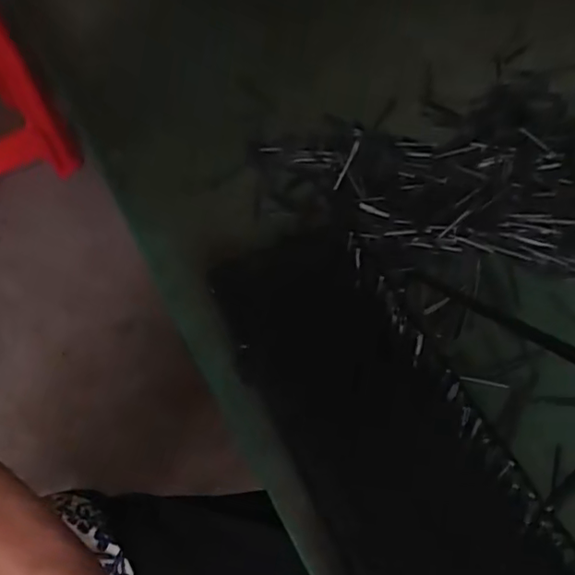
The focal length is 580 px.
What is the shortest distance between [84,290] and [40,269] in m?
0.128

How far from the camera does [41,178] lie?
1606 mm

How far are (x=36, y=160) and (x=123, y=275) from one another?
41.9 cm

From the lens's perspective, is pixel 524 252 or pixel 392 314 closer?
pixel 392 314

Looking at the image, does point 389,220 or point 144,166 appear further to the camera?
point 144,166

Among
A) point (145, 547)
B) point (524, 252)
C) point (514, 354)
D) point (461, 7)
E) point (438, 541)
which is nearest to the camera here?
point (438, 541)

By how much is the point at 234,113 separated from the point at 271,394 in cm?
62.4

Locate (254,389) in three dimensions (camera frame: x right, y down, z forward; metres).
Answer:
(-0.030, 0.094, 0.519)

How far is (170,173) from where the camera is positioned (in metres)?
0.712

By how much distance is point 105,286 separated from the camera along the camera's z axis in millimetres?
1458

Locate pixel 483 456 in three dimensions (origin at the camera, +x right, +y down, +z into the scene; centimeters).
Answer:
(14.2, 12.3, 40.7)

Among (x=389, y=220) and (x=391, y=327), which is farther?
(x=389, y=220)

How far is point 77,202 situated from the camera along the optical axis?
161.0 centimetres

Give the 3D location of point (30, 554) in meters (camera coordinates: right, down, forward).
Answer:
(-0.133, 0.138, 0.285)

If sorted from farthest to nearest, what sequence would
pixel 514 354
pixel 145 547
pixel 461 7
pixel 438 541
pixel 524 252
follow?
1. pixel 461 7
2. pixel 524 252
3. pixel 514 354
4. pixel 145 547
5. pixel 438 541

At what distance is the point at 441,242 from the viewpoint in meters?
0.617

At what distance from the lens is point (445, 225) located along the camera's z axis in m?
0.621

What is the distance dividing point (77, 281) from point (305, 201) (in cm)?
94.4

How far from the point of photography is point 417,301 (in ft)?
1.814

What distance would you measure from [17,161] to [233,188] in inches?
43.61

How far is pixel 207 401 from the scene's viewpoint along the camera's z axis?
50.83 inches

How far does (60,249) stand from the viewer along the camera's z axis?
5.037ft

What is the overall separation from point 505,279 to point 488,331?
0.268ft
